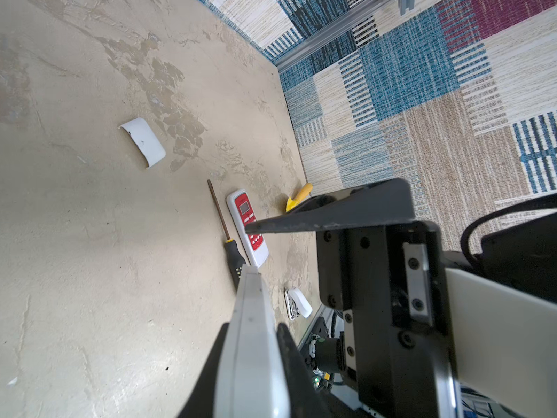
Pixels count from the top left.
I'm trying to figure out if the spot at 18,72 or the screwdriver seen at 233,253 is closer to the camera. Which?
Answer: The spot at 18,72
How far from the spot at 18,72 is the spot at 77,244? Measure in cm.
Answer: 15.5 cm
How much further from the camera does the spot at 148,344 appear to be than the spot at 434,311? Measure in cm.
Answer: 10.6 cm
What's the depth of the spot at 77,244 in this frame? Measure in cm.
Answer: 19.8 cm
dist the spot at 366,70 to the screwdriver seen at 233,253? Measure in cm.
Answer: 66.8 cm
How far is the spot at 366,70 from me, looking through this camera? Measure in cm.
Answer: 72.3 cm
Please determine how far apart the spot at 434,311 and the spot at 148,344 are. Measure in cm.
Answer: 25.9 cm
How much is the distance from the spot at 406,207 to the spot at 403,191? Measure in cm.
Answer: 0.7 cm
